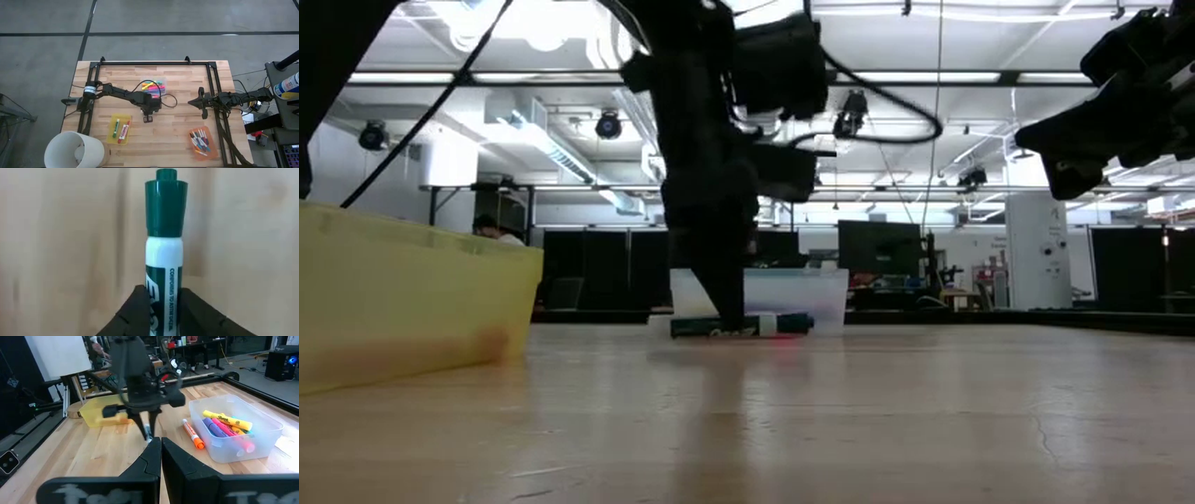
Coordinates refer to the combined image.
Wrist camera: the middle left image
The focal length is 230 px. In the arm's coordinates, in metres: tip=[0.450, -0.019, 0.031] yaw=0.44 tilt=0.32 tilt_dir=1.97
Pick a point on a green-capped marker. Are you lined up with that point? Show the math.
Green-capped marker: at (164, 255)
Going straight down, the gripper lands at: (167, 297)
Gap right in the picture ≈ -0.004 m
Gap up in the picture ≈ 0.020 m
Picture right, in the arm's axes = (cos(yaw), sin(yaw)) = (cos(0.44), sin(0.44)) = (0.905, 0.426)
Picture up, in the arm's axes = (-sin(yaw), cos(yaw)) = (-0.426, 0.905)
Move = gap right * picture right + gap up * picture up = -0.004 * (0.905, 0.426) + 0.020 * (-0.426, 0.905) = (-0.012, 0.016) m
Target = tip + move = (0.450, -0.019) + (-0.012, 0.016) = (0.438, -0.003) m
Distance to move = sqrt((-0.012)^2 + 0.016^2) = 0.02000 m
Lined up (within 0.02 m)? 0.02000 >= 0.02, so no
